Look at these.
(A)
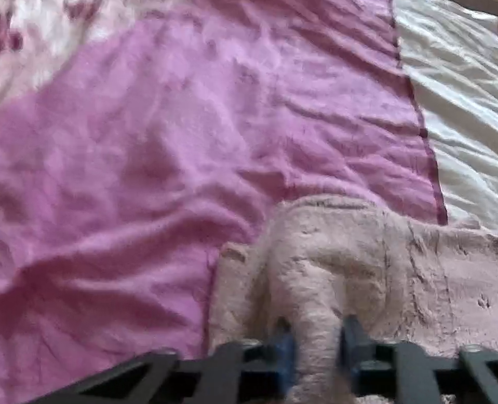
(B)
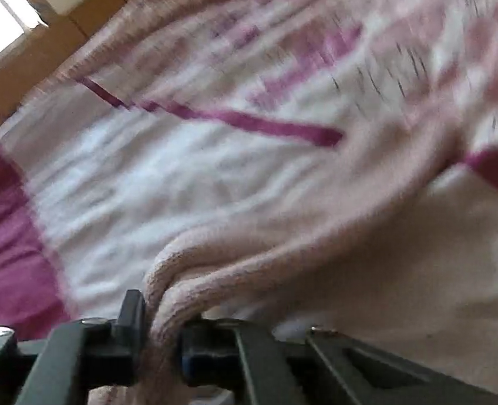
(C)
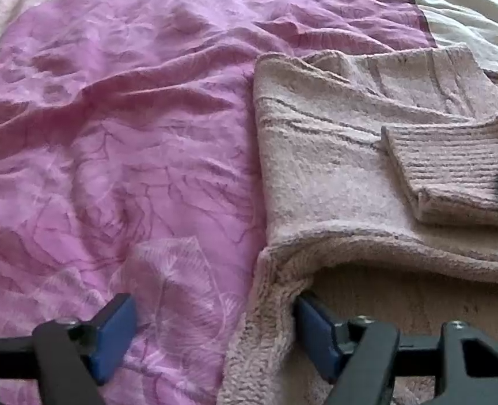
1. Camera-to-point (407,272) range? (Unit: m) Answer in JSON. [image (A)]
{"result_m": 0.18}
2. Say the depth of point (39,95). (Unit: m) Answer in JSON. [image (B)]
{"result_m": 0.81}
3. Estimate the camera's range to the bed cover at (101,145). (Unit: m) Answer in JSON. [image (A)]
{"result_m": 0.30}
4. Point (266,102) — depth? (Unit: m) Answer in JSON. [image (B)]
{"result_m": 0.35}
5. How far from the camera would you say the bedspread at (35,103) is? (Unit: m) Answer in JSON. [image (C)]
{"result_m": 0.26}
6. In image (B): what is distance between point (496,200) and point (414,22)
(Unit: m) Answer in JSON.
{"result_m": 0.16}
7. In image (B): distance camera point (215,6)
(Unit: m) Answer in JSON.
{"result_m": 0.78}
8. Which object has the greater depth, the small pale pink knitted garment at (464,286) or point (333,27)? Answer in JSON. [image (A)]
{"result": "point (333,27)"}
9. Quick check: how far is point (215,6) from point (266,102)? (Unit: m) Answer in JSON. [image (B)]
{"result_m": 0.53}
